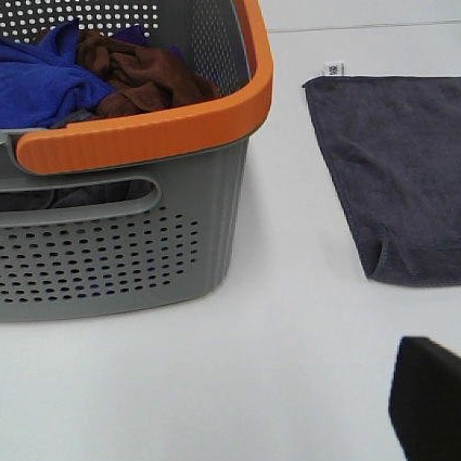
Question: Figure out whether the grey basket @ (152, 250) lies left or right of the hand. Format: JSON
Answer: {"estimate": "left"}

Question: What is the remaining forward travel for the fingers to reach the grey basket (cm)? Format: JSON
Answer: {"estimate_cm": 22.3}

